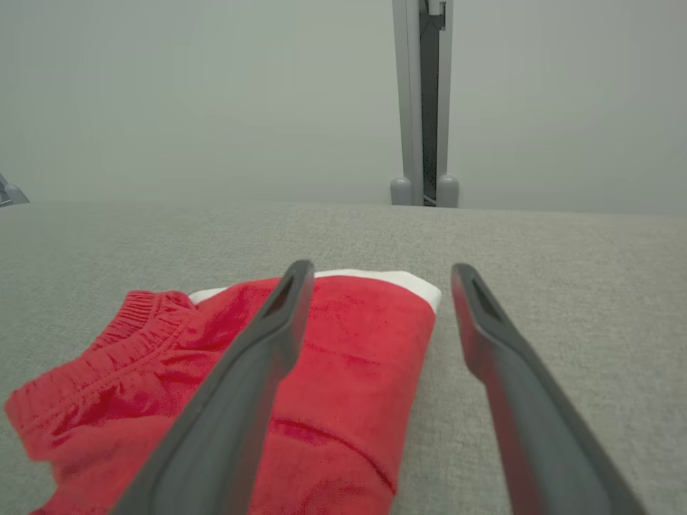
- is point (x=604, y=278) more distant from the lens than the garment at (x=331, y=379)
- yes
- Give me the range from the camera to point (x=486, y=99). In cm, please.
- Somewhere near 50.7 centimeters.
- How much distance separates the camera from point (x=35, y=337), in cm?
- 26.1 centimeters from the camera.
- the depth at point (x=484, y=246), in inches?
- Approximately 10.5 inches.
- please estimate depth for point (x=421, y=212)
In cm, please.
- Around 33.1 centimeters.
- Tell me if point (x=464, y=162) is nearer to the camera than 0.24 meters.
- no
